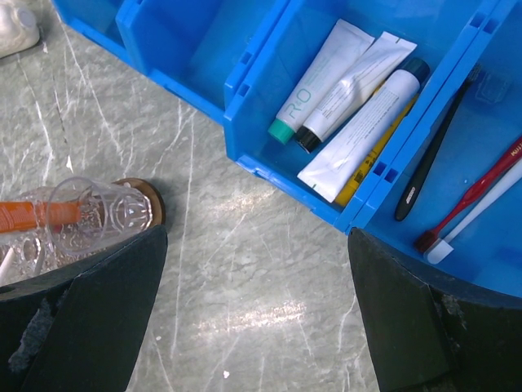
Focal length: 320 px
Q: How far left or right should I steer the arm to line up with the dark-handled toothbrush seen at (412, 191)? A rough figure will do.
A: right 0.16 metres
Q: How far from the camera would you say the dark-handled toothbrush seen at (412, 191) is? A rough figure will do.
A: approximately 0.35 metres
